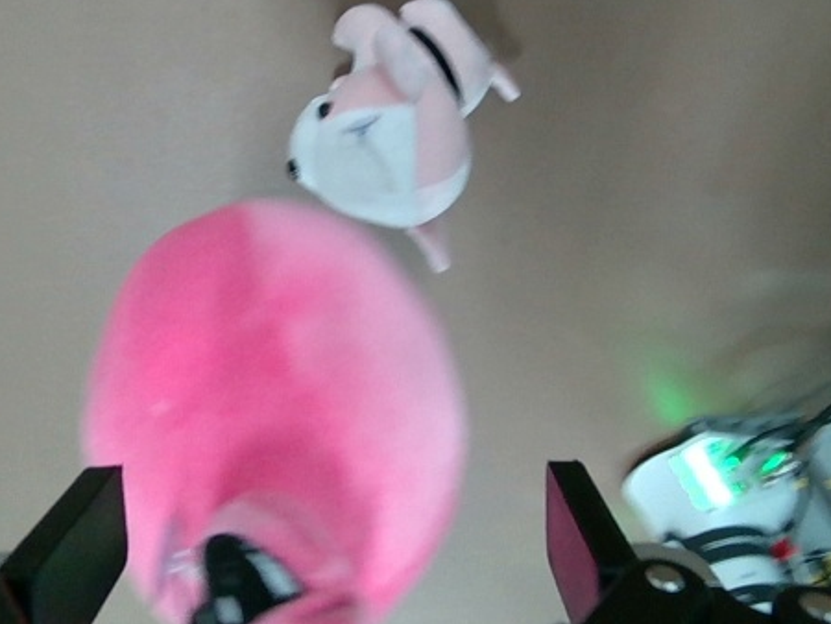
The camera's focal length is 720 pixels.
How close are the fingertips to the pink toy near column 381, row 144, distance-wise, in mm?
279 mm
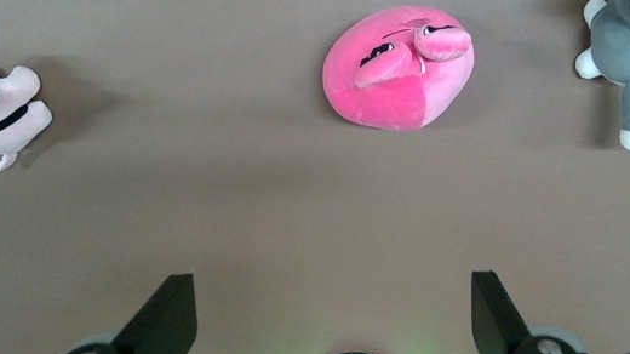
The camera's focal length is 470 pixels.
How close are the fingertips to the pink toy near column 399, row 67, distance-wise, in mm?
348 mm
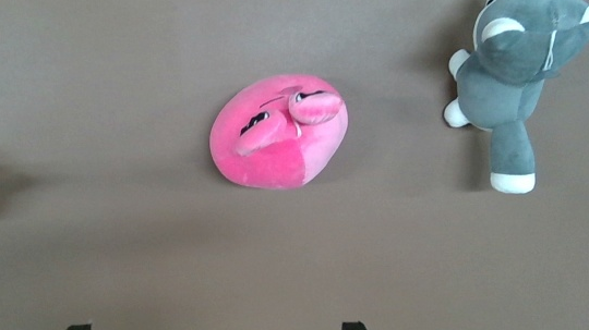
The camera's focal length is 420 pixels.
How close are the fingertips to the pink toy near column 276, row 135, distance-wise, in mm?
343 mm
